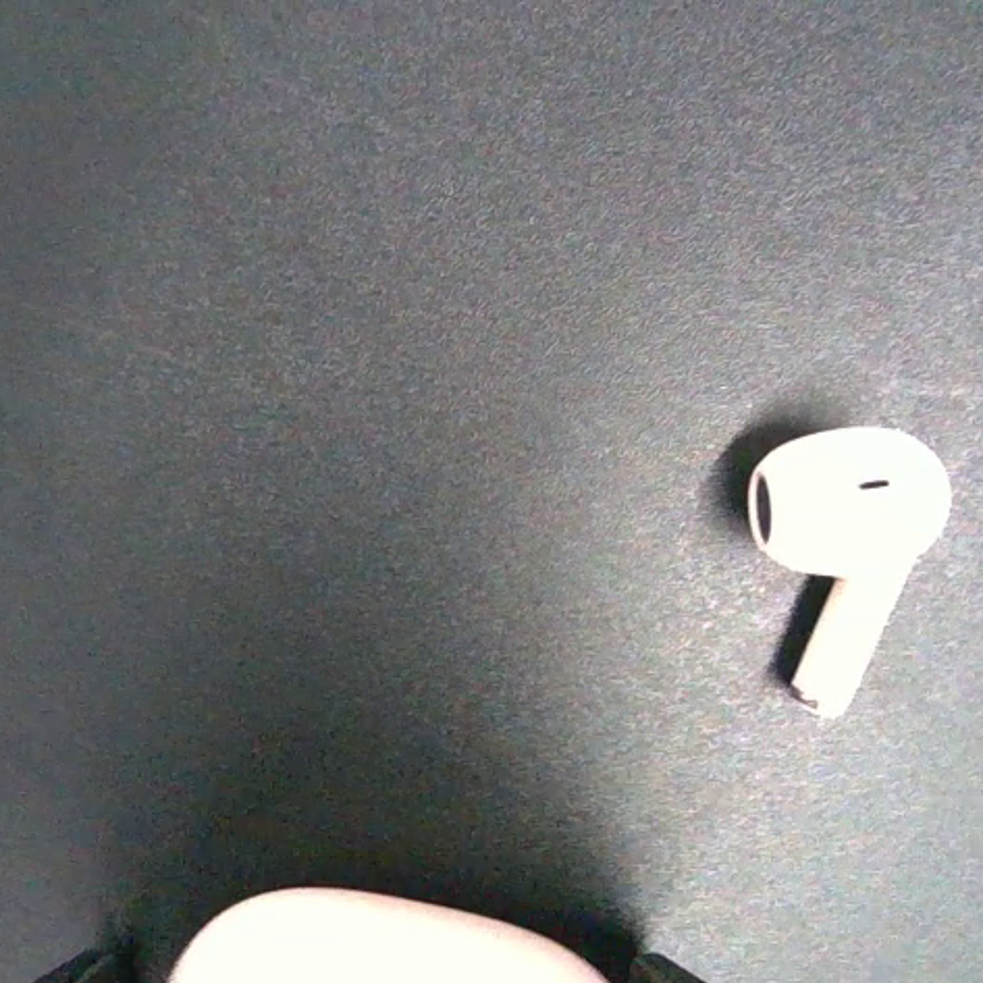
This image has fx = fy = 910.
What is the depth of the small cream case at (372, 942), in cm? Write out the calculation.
Actual size: about 3.9 cm
Edge pixels: (190, 942), (555, 942)
Apparent size = 555 - 190 = 365 px
Depth = focal length * actual size / apparent size = 910 * 3.9 / 365 = 9.7 cm
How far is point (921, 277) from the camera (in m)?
0.09
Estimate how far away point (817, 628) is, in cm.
9.8
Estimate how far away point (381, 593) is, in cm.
10.0
